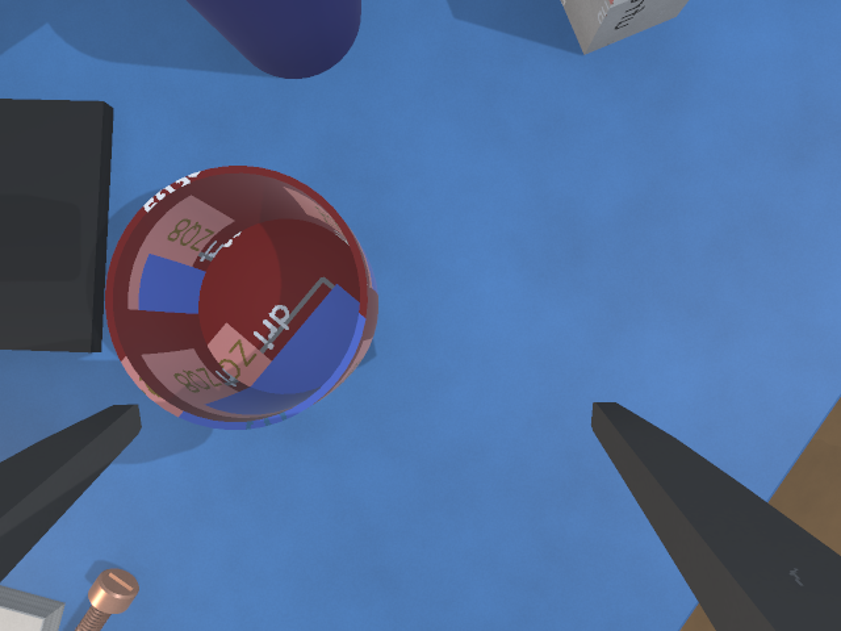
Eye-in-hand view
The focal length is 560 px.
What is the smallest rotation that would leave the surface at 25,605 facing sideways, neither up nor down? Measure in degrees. 1°
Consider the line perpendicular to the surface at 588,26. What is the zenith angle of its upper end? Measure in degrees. 90°
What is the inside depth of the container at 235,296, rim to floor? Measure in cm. 5cm
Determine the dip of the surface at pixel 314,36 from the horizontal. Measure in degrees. 83°
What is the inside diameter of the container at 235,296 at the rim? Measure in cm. 7cm
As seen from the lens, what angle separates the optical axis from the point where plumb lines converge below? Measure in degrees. 2°
